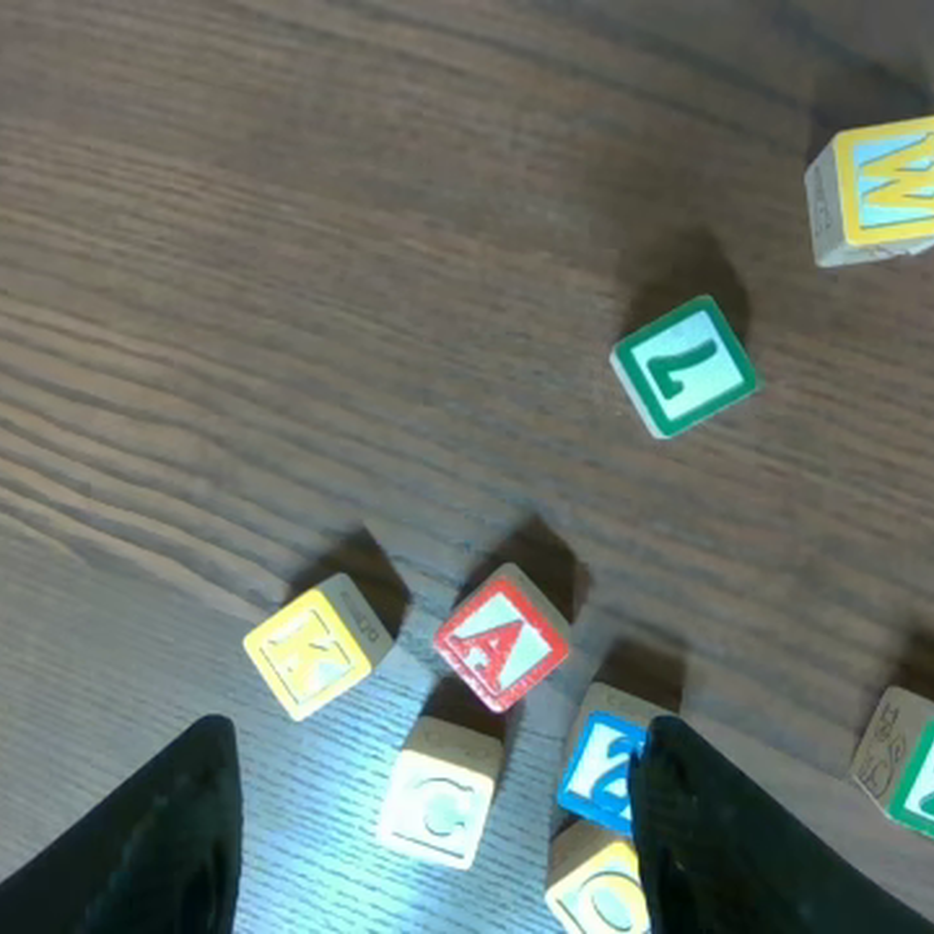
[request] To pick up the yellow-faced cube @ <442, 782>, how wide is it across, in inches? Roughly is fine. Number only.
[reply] 1
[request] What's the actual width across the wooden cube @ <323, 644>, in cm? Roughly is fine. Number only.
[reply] 4
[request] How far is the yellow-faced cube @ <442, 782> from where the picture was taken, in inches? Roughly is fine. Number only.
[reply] 10
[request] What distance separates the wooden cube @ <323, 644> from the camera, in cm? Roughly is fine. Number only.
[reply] 25
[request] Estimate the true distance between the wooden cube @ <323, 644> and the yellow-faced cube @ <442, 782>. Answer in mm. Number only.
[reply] 53
